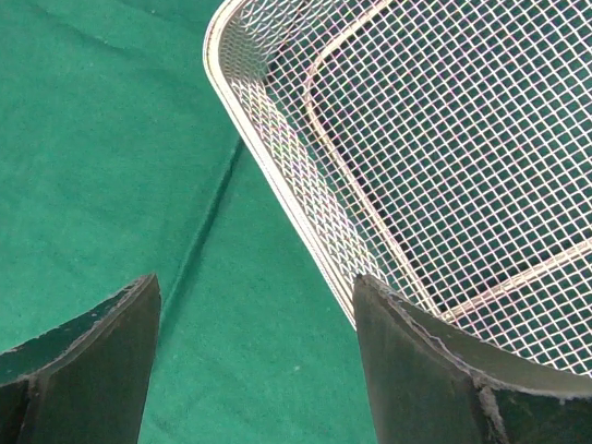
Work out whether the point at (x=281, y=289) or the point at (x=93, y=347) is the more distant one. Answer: the point at (x=281, y=289)
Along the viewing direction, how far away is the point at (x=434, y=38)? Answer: 24 centimeters
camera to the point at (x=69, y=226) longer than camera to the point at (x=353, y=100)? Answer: yes
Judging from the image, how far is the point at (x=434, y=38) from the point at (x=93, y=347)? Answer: 22 centimeters
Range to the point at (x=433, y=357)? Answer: 8 centimeters
